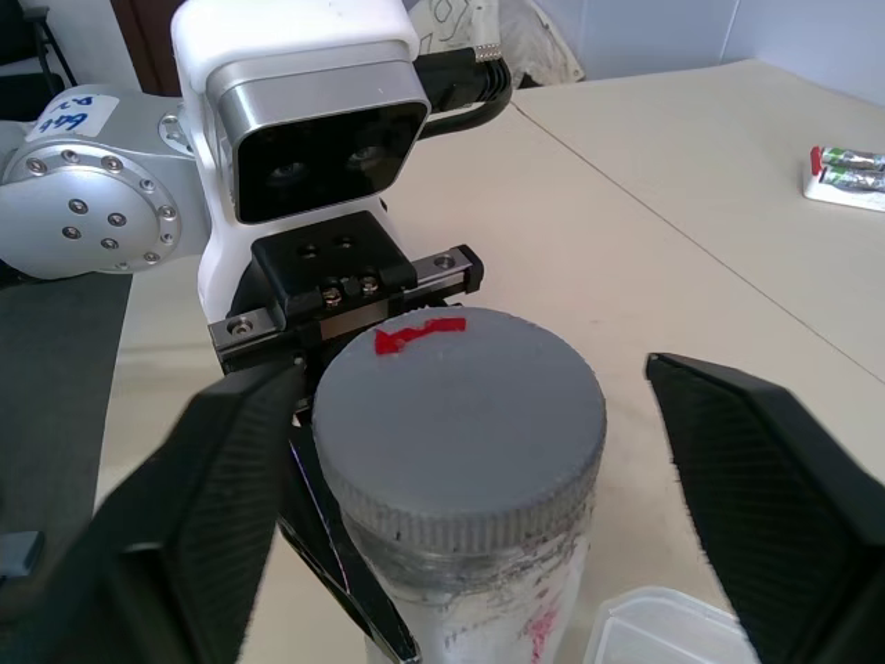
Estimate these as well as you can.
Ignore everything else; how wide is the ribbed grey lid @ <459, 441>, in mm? It measures about 46 mm.
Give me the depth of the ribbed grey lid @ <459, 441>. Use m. Close to 0.083 m.
